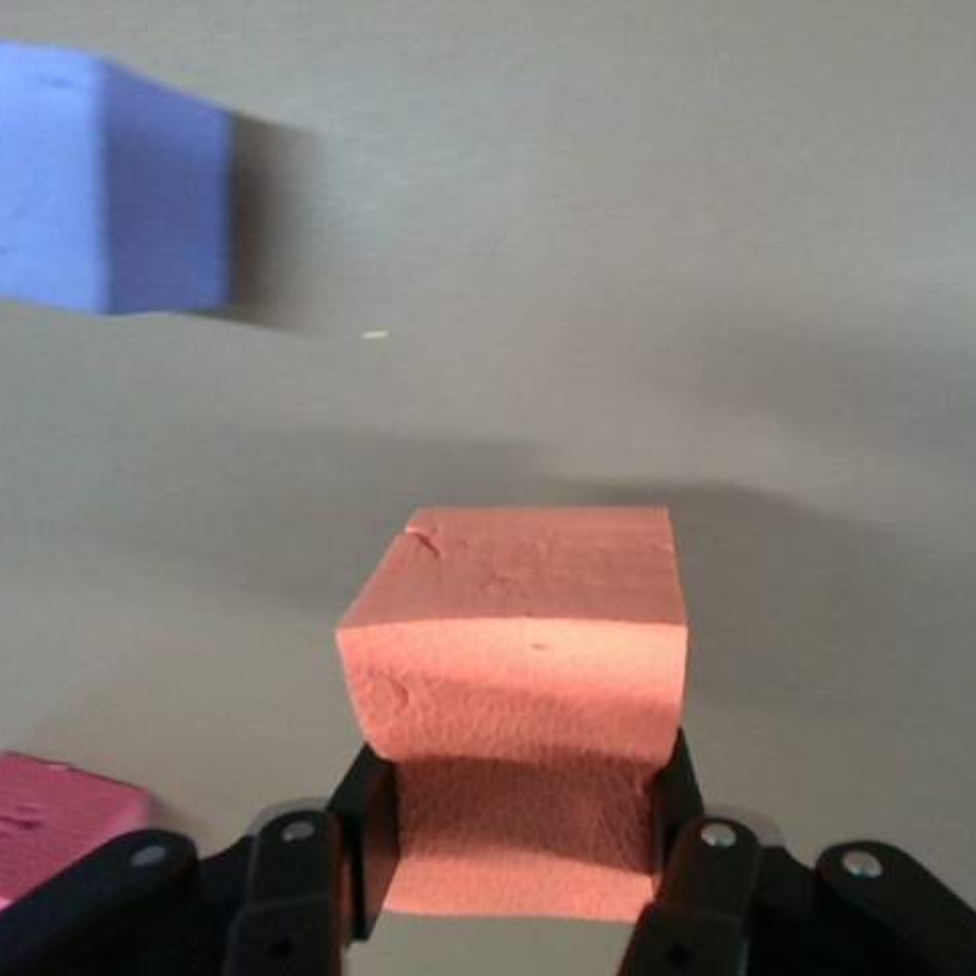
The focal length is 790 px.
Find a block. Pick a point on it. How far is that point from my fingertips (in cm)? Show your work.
Where the fingertips would meet: at (528, 794), depth ≈ 16.4 cm
Block: at (72, 173), depth ≈ 18.9 cm
Forward = object depth − fingertip depth = 18.9 − 16.4 = 2.5 cm
Right of the fingertips ≈ -11.2 cm
Down from the fingertips ≈ -14.0 cm
Distance = √(forward² + right² + down²) = √(2.5² + (-11.2)² + (-14.0)²) = 18.1 cm
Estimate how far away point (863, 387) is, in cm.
24.0
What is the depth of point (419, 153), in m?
0.23
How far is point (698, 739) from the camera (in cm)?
27.8
